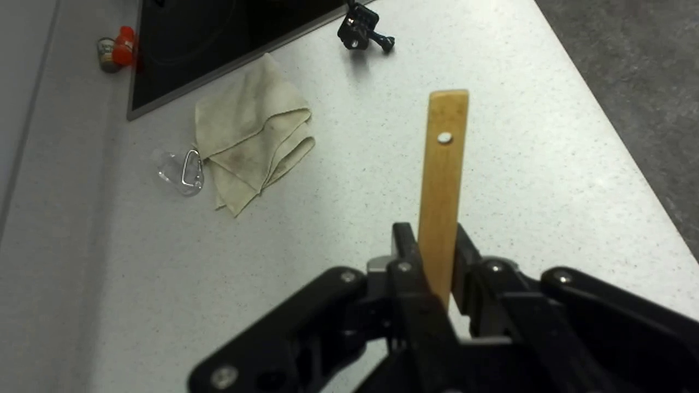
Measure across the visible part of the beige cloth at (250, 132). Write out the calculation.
True span: about 14.4 cm
Edges: (209, 165), (300, 94)
Apparent span = sqrt((300 - 209)^2 + (165 - 94)^2) = 115 px
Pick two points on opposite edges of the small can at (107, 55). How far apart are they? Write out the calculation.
True span: about 6.7 cm
Edges: (102, 37), (112, 73)
Apparent span = sqrt((112 - 102)^2 + (73 - 37)^2) = 37 px
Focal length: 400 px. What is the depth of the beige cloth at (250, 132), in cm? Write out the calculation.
Depth = focal length * true span / apparent span = 400 * 14.4 / 115 = 50.1 cm
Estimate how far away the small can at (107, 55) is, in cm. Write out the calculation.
Depth = focal length * true span / apparent span = 400 * 6.7 / 37 = 72.4 cm
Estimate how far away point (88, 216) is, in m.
0.559
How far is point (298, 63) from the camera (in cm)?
51.6
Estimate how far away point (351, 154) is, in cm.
42.9
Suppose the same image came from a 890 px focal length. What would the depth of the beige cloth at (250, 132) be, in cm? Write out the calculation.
Depth = focal length * true span / apparent span = 890 * 14.4 / 115 = 111.4 cm
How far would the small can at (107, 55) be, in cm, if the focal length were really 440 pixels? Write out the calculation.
Depth = focal length * true span / apparent span = 440 * 6.7 / 37 = 79.7 cm
